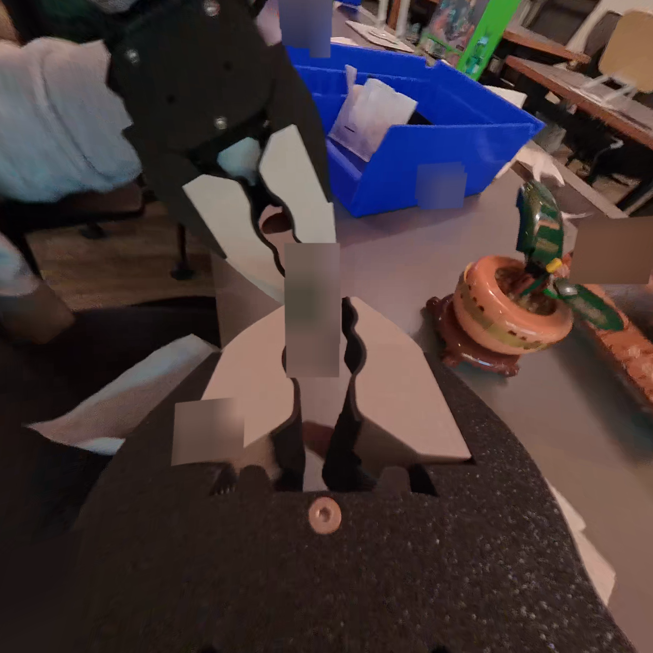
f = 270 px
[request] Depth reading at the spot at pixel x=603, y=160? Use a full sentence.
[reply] The distance between the lens and the spot at pixel x=603, y=160 is 1386mm.
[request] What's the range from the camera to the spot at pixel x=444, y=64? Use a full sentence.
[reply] In this image, the depth of the spot at pixel x=444, y=64 is roughly 428mm.
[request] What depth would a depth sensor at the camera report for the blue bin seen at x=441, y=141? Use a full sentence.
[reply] Relative to the camera, the blue bin seen at x=441, y=141 sits at a depth of 283mm.
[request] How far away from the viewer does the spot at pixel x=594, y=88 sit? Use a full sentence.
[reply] As far as I can tell, the spot at pixel x=594, y=88 is 1440mm from the camera.
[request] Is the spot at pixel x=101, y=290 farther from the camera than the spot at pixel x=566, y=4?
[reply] nope
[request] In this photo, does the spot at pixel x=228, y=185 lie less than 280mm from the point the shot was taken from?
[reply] yep
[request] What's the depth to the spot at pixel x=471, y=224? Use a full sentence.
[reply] The estimated depth of the spot at pixel x=471, y=224 from the camera is 382mm.
